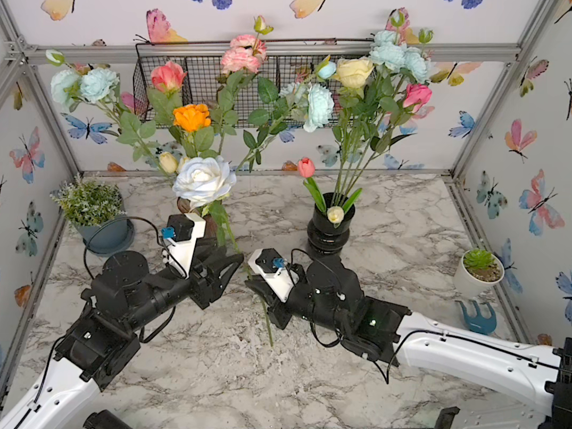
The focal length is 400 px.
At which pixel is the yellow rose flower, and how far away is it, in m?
(352, 74), 0.785 m
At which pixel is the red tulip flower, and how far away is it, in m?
(306, 167), 0.823 m
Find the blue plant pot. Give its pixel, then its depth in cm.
(105, 242), 101.7 cm
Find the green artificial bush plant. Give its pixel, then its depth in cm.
(88, 203), 93.3 cm
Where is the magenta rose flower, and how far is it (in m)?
(417, 95), 0.782 m
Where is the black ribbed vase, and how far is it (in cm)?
(320, 227), 93.9 cm
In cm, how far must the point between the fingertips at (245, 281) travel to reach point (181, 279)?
18.3
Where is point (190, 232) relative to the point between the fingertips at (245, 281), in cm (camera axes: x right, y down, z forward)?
-7.7, -10.1, -17.6
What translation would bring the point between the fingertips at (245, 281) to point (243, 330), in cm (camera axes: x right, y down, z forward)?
-0.4, 14.2, 17.1
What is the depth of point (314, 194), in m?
0.896
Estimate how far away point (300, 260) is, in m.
1.035
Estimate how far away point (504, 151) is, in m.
1.042
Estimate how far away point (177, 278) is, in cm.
59.2
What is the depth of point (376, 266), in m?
1.027
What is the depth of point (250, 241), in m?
1.073
